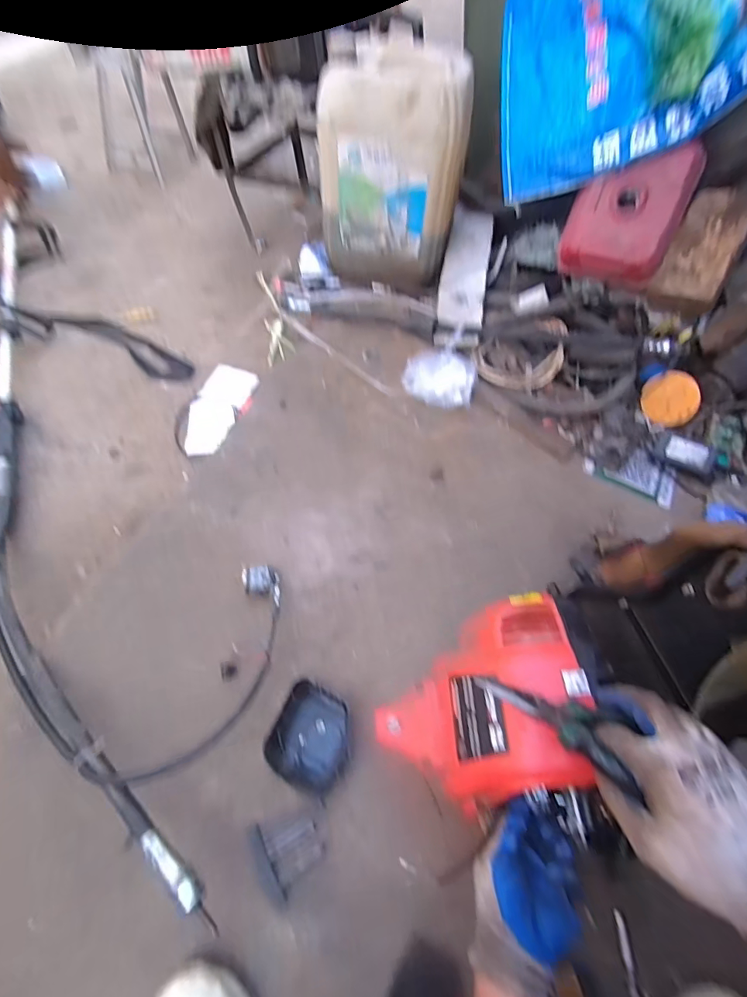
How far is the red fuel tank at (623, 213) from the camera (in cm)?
87.2
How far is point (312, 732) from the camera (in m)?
0.615
